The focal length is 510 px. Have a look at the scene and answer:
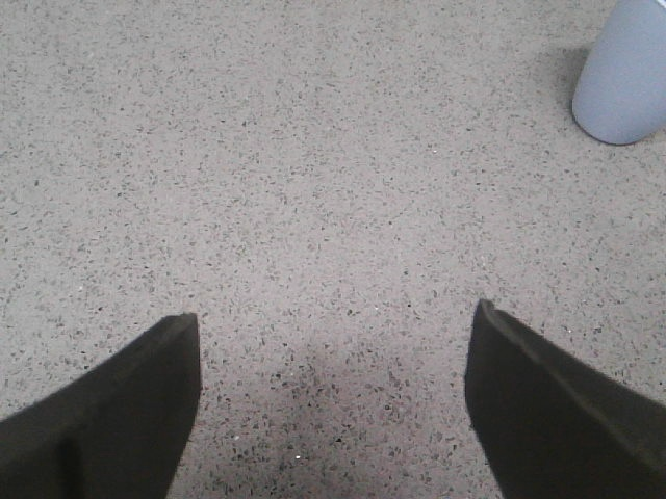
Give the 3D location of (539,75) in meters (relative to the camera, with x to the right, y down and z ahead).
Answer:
(0.150, -0.110, 0.375)

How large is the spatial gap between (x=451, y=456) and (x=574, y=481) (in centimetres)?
18.8

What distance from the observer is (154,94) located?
0.34m

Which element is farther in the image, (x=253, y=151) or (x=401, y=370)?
(x=253, y=151)

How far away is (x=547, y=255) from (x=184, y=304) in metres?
0.21

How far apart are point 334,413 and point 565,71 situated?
0.29 m

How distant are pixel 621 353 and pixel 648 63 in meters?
0.16

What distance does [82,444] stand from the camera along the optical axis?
0.07 m

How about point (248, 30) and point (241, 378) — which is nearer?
point (241, 378)

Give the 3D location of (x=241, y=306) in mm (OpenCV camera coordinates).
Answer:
(-50, 43, 276)

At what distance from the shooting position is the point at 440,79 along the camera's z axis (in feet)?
1.20

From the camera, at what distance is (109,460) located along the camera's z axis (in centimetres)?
7.7

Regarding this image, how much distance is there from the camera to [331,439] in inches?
9.75

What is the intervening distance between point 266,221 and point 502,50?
0.741 feet

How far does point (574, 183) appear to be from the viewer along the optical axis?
331mm

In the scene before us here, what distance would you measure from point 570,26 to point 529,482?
40.2cm

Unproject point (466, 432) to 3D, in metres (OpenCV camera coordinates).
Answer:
(0.065, 0.102, 0.253)

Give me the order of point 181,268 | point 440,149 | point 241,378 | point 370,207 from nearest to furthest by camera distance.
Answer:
1. point 241,378
2. point 181,268
3. point 370,207
4. point 440,149

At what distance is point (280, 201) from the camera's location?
1.011ft

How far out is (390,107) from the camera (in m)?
0.35

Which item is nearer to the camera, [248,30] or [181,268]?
[181,268]

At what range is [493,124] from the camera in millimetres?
349

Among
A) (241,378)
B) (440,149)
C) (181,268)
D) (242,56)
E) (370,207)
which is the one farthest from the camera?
(242,56)
